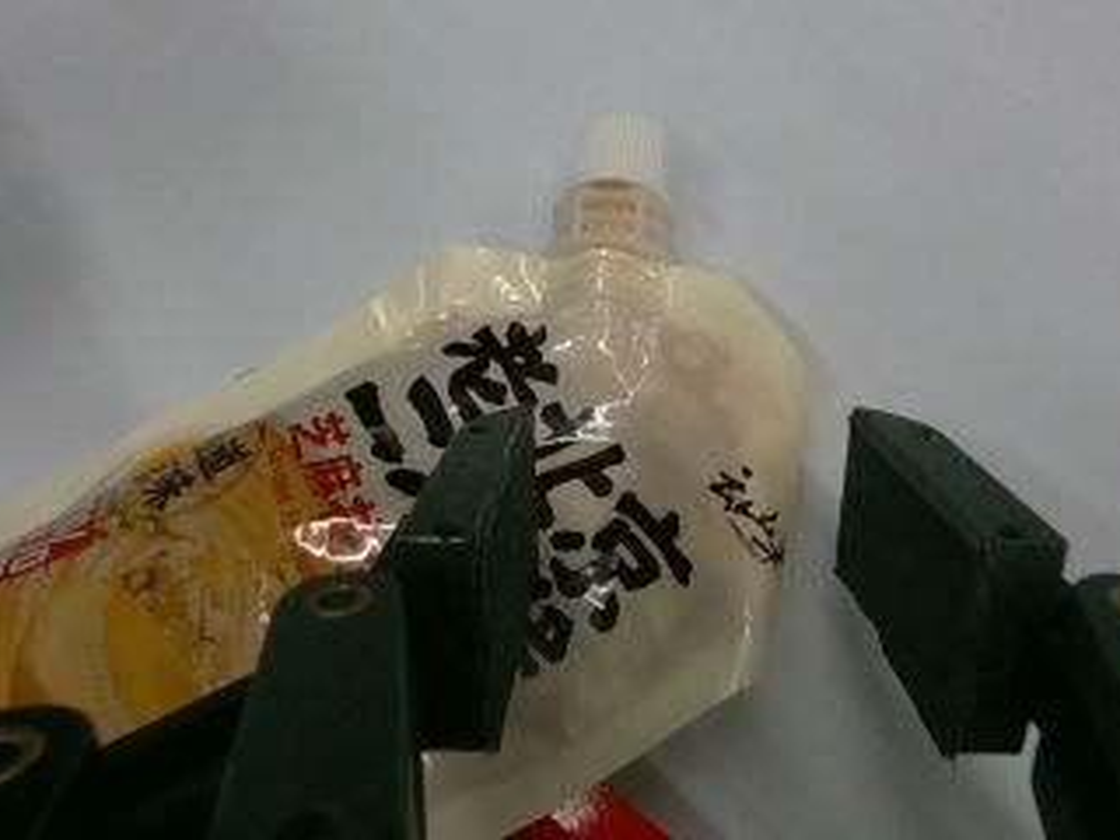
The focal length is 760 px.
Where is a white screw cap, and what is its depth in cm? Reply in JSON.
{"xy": [621, 155], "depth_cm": 13.3}
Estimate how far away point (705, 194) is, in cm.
14.8
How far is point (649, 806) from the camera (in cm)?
10.6
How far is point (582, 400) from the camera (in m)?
0.12
